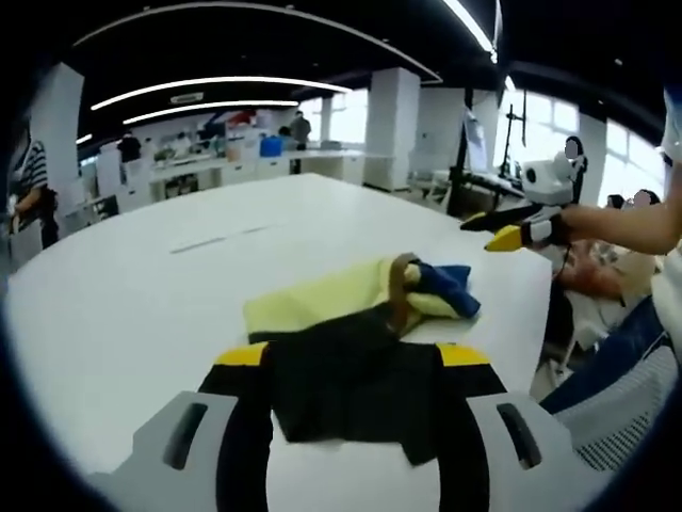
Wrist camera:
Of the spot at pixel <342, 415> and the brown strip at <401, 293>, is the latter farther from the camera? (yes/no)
yes

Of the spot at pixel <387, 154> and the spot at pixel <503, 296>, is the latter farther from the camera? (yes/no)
no

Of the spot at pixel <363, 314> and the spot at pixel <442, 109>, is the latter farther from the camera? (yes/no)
yes

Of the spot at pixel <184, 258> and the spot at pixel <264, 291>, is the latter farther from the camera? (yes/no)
no

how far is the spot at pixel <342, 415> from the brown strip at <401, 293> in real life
14.2 centimeters

